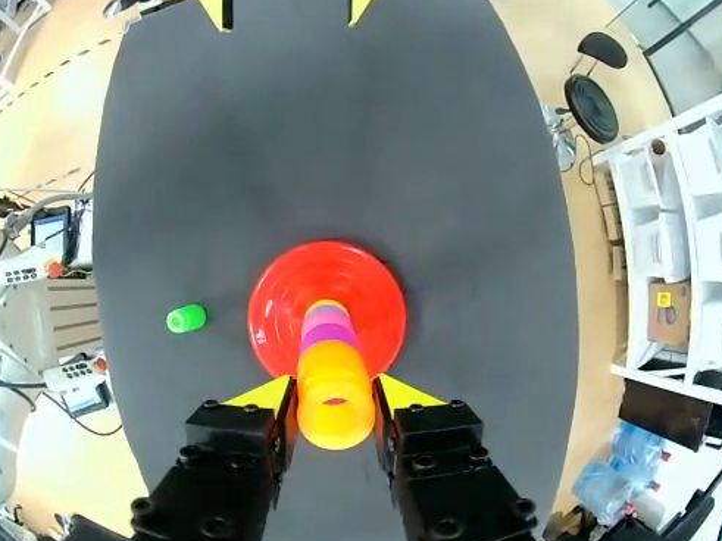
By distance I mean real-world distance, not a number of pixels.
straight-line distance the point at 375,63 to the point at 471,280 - 12.3 inches
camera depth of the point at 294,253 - 12.6 inches
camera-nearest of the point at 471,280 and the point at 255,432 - the point at 255,432
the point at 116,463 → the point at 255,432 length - 67.2 inches
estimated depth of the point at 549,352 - 14.5 inches
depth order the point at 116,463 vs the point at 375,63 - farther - the point at 116,463
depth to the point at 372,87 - 14.0 inches
